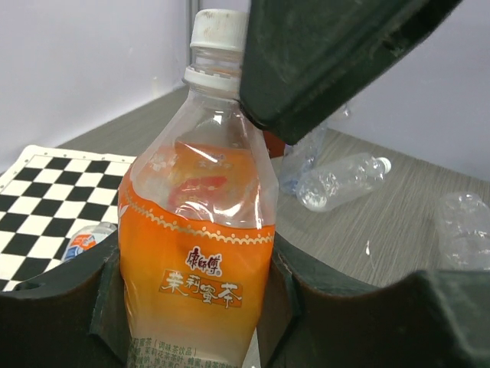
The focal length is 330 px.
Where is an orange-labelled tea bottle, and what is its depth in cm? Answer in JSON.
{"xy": [198, 187], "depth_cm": 9.9}
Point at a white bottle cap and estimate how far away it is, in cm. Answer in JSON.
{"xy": [383, 160], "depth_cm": 56.1}
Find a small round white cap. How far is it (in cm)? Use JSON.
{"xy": [221, 23], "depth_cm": 10.0}
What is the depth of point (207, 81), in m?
0.104
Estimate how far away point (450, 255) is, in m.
0.421
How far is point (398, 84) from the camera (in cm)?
61.3
